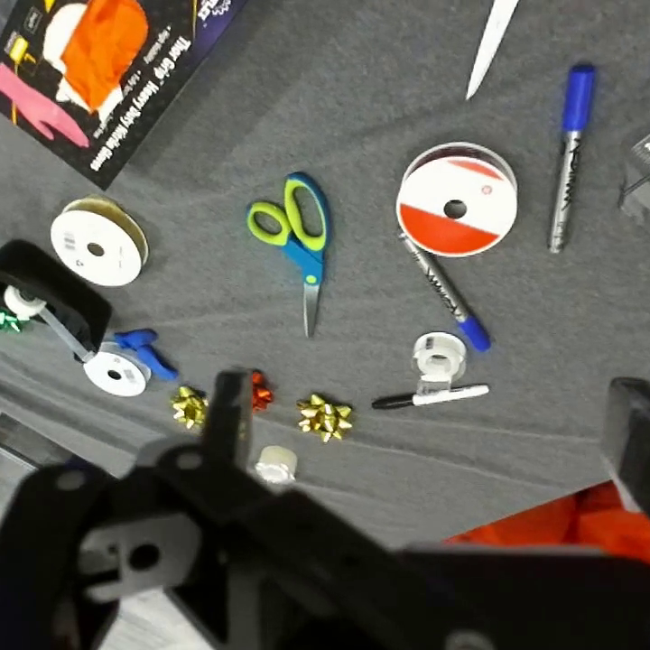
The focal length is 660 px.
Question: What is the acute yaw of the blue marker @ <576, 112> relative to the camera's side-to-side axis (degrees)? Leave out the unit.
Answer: 82

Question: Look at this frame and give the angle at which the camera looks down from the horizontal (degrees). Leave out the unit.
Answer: 45

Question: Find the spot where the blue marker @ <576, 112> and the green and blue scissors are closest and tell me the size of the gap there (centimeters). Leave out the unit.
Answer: 20.5

